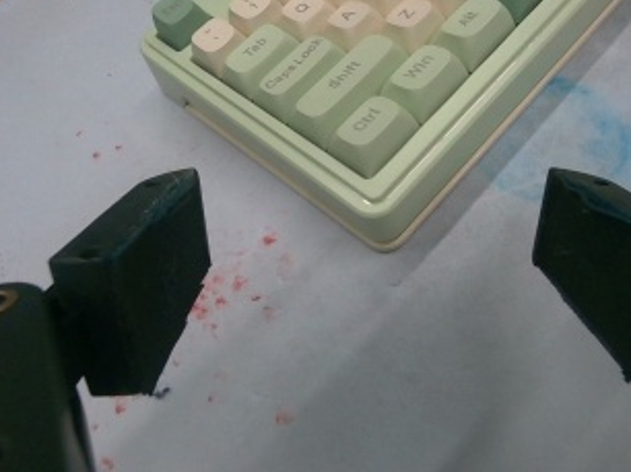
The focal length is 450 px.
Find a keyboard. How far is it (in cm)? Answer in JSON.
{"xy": [361, 77], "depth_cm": 13.6}
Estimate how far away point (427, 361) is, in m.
0.120
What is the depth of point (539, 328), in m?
0.116
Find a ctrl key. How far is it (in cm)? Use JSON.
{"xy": [374, 132], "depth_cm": 12.5}
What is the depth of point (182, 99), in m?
0.192
